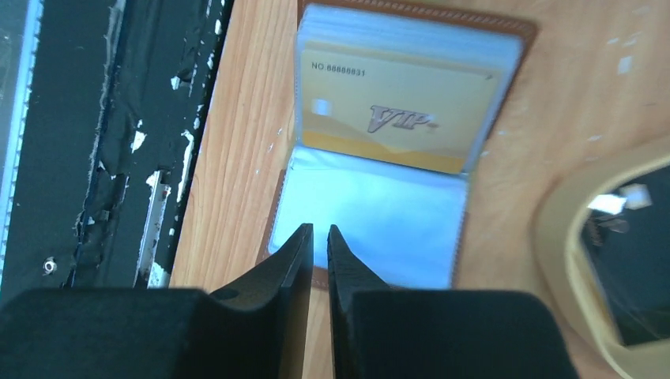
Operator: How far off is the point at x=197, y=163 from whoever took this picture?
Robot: Maybe 20.9 cm.
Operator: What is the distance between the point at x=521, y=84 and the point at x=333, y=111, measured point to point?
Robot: ~10.0 cm
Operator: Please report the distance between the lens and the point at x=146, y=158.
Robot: I'd estimate 21.4 cm.
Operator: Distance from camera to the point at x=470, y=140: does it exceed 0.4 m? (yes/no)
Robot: No.
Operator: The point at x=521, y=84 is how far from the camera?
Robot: I'd estimate 17.8 cm.
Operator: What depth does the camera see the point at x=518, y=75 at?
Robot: Its depth is about 17.7 cm.
